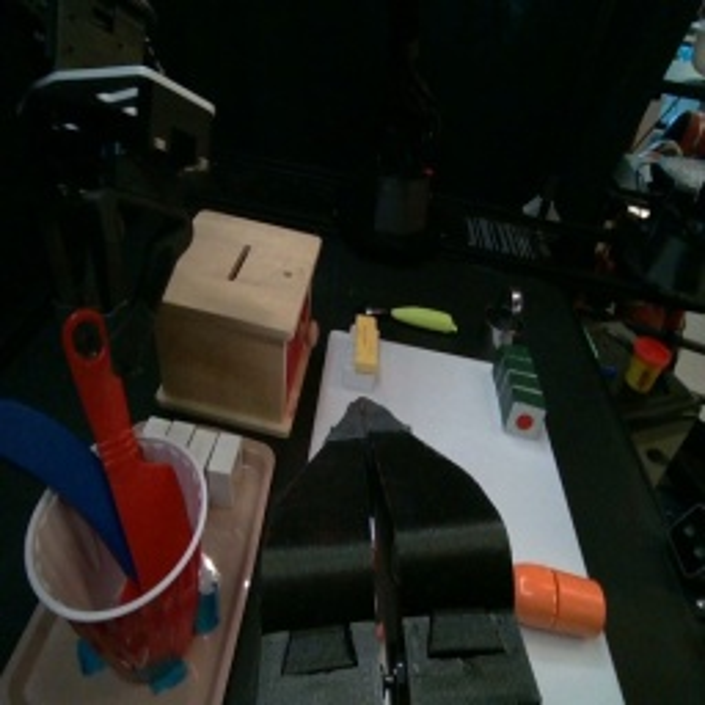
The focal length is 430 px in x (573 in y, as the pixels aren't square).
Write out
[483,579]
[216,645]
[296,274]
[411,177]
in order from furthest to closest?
[411,177]
[296,274]
[216,645]
[483,579]

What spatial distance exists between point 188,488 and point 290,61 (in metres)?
0.702

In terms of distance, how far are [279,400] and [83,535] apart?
19.3 centimetres

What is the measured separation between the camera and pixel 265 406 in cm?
43.7

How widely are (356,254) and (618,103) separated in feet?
1.726

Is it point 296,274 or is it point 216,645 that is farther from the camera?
point 296,274

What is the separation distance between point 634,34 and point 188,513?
885 mm

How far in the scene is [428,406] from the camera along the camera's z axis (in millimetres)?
504

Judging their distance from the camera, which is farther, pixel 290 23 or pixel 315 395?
pixel 290 23

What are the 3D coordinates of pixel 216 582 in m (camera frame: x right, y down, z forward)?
(-0.107, 0.133, 0.337)

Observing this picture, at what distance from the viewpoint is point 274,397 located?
430 millimetres

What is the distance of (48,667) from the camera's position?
293 mm

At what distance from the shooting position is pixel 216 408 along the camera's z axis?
449 mm

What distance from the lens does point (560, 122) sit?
2.633ft

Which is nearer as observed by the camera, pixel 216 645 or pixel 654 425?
pixel 216 645

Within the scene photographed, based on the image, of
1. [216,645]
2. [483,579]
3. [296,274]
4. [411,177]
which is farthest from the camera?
[411,177]

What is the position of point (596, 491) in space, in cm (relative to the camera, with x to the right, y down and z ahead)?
(26.1, 10.8, 45.9)

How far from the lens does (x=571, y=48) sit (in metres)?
0.748

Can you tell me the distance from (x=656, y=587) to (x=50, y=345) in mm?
658

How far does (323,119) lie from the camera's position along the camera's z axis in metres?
0.843

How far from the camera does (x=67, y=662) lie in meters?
0.296

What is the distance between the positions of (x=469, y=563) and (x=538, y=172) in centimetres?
90.2

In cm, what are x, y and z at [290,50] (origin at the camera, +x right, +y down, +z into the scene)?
(-11.4, -42.6, 79.6)
